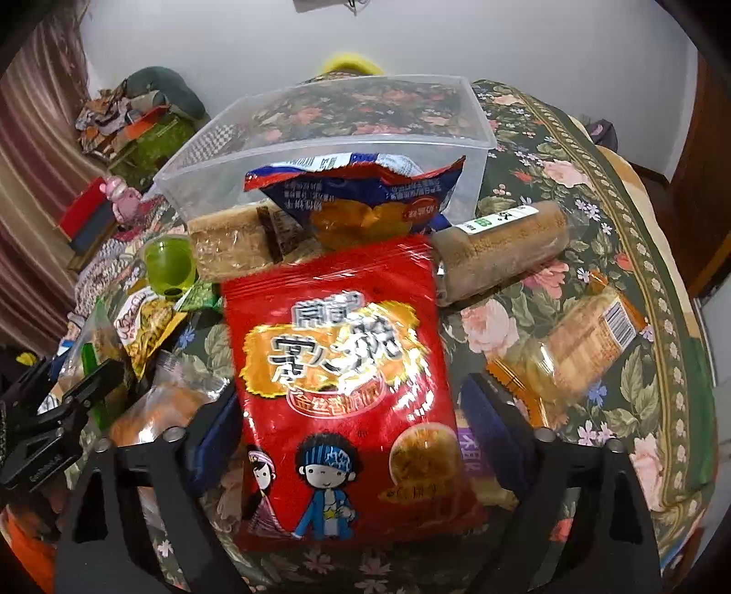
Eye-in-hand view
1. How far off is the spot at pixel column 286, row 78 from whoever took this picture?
Around 106.1cm.
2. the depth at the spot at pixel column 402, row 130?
26.2cm, roughly.
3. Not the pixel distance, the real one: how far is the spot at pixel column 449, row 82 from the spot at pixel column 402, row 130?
The distance is about 7.9cm.
